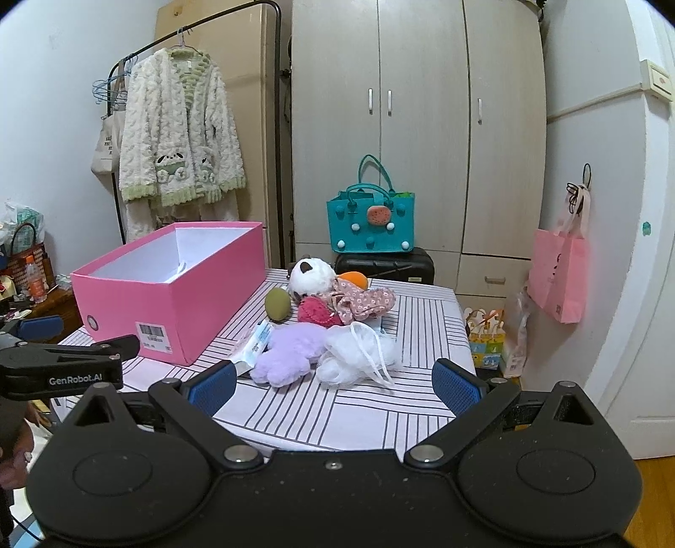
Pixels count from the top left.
Please report the distance between the lens and the panda plush at x=310, y=275. In mm, please. Digits only. 466
Which one is less deep in the scene, the floral cloth at x=365, y=299 or the lilac plush at x=291, y=352? lilac plush
Check which of the open pink box at x=177, y=290 and the striped tablecloth at x=422, y=337 is farther from the camera. striped tablecloth
Say which is nearer to the lens: the fleece robe at x=179, y=138 or pixel x=514, y=338. fleece robe at x=179, y=138
Between pixel x=263, y=37 and the pink bag at x=559, y=273, which is further from where the shot was taken? pixel x=263, y=37
Q: distance between the teal bag at x=371, y=223 and the panda plush at x=310, y=275 (mm)? Digits only. 635
Let me check the distance from pixel x=263, y=37 to the pink bag at x=559, y=273. In mm, please. Digits only. 1523
